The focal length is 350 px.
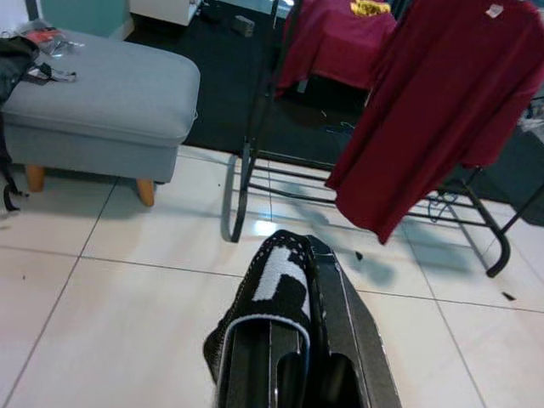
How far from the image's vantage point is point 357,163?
108.2cm

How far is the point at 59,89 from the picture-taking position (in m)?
0.841

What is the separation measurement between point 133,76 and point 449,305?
48.09 inches

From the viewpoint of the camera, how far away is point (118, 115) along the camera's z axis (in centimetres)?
85.3

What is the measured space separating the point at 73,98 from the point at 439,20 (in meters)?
0.926

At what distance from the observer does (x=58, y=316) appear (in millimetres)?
791

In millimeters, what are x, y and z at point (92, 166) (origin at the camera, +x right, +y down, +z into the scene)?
(-492, -100, 931)

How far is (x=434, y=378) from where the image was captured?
93.1 cm

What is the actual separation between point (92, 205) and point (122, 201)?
0.086 metres

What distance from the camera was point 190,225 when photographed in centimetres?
108.6

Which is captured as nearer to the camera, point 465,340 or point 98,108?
point 98,108

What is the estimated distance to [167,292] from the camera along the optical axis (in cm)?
90.2

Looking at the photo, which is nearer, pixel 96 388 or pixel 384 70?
pixel 96 388

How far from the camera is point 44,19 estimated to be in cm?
115.7

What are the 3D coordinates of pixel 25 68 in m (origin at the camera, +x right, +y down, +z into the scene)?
(-0.596, -0.323, 0.826)

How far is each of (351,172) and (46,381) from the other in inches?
36.81

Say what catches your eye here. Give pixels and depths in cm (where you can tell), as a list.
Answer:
- black garment (276, 288)
- footstool (101, 93): 87.3 cm
- rack (246, 169): 114.8 cm

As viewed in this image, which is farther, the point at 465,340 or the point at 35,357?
the point at 465,340
